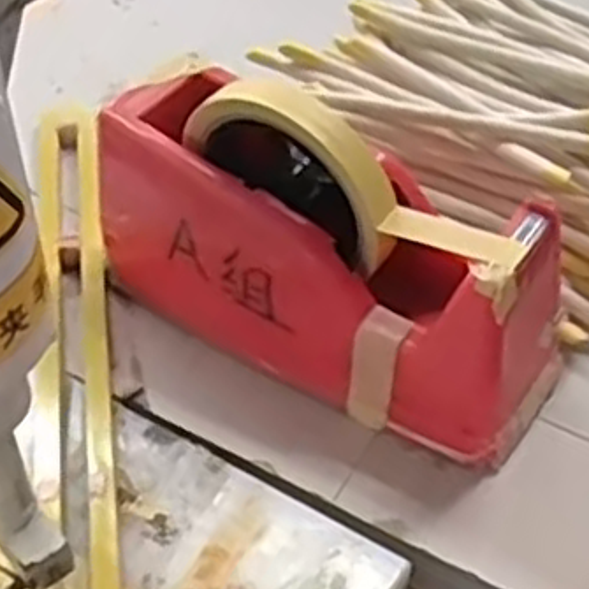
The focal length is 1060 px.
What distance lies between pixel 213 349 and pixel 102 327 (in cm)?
5.0

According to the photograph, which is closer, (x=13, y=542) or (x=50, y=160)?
(x=13, y=542)

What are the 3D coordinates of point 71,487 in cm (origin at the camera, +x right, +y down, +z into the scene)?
(-8.6, 7.4, 41.7)

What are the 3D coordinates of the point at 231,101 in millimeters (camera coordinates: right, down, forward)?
(-24, -74, 405)

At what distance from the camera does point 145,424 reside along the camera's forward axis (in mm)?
442

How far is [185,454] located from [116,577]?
6.0 cm

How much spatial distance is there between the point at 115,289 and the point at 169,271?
0.05m

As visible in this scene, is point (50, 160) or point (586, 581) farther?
point (50, 160)

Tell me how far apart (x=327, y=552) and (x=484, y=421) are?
78 millimetres

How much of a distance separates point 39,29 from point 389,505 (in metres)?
0.40

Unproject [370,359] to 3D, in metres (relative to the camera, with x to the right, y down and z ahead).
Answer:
(0.030, 0.025, 0.416)

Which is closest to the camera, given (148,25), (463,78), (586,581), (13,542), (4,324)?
(4,324)

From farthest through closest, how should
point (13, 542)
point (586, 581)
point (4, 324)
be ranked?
1. point (586, 581)
2. point (13, 542)
3. point (4, 324)

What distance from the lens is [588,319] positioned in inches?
18.28

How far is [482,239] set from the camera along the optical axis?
38.4 centimetres

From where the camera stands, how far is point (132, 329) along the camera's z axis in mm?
481

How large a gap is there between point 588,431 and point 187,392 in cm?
16.8

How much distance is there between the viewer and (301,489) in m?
0.42

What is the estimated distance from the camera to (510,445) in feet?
1.38

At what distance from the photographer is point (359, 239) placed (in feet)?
1.37

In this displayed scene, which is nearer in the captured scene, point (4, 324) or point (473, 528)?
point (4, 324)

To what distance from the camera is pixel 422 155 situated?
50.0cm

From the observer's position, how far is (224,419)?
1.457 feet
